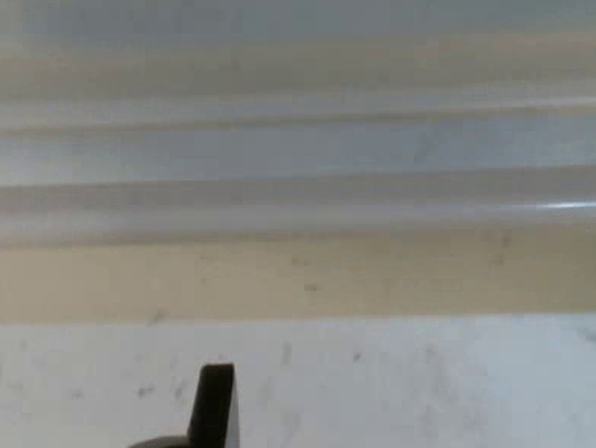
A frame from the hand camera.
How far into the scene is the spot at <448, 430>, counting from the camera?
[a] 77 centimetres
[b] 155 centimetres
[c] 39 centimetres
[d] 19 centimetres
[c] 39 centimetres
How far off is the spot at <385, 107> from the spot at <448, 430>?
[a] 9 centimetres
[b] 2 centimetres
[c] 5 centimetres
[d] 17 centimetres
[d] 17 centimetres
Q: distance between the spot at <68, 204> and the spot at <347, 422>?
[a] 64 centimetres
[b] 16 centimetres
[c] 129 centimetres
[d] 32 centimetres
[b] 16 centimetres
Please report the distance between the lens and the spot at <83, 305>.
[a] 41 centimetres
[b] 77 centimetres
[a] 41 centimetres
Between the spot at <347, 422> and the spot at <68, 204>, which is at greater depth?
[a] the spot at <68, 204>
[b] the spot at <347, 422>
[b] the spot at <347, 422>
